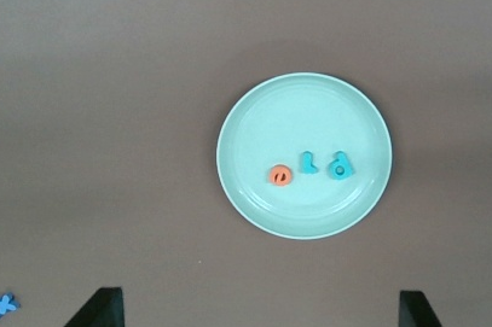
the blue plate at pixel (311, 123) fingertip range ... 0.384 m
